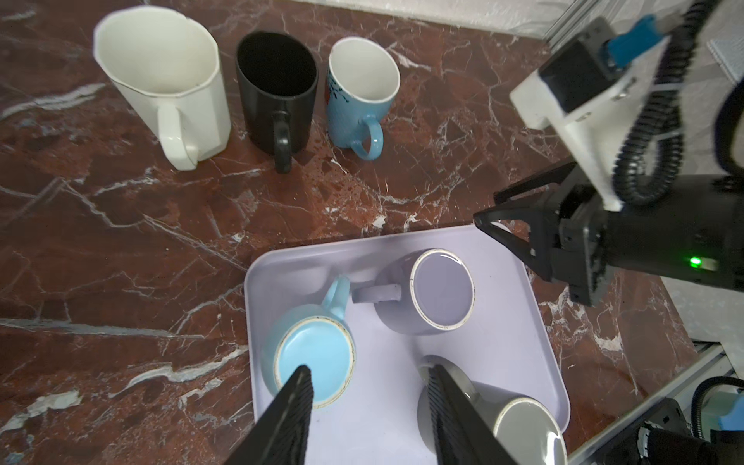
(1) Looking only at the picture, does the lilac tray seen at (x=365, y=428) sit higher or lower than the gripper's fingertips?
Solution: Lower
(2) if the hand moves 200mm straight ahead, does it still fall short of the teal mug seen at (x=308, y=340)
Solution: No
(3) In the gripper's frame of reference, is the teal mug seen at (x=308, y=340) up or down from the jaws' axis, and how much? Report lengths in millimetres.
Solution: down: 62
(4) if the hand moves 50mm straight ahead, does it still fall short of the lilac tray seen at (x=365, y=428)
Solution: Yes
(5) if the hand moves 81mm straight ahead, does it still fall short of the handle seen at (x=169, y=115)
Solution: Yes
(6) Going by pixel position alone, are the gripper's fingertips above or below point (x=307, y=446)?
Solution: Above
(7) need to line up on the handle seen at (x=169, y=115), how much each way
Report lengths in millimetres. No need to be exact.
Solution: left: 158, then up: 72
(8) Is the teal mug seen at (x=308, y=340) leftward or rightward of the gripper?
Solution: left
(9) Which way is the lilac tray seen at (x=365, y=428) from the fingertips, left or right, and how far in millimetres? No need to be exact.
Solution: left: 3
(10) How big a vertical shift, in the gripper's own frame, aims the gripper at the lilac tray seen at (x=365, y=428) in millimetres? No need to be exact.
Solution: down: 210
